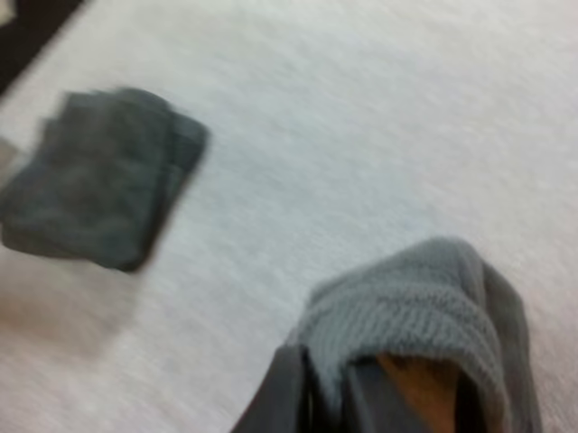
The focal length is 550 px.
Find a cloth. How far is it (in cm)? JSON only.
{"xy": [95, 193], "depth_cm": 45.8}
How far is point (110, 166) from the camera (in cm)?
46.1
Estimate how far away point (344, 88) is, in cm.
51.6
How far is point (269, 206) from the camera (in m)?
0.485
